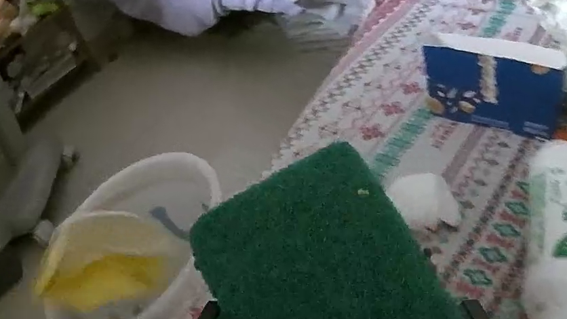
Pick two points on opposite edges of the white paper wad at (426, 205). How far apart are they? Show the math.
True span ≈ 3.4 cm
Edge pixels: (408, 174), (439, 227)
Span in pixels = √((439 − 408)² + (227 − 174)²) = 61 px
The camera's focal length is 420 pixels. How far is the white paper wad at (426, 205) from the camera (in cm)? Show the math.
Distance from the camera = focal length × true span / span in pixels = 420 × 3.4 / 61 = 23.4 cm
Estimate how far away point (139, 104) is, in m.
1.090
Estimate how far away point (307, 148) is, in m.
0.296
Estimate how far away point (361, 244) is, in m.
0.106
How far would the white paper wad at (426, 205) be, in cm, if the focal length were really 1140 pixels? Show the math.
Distance from the camera = focal length × true span / span in pixels = 1140 × 3.4 / 61 = 63.5 cm
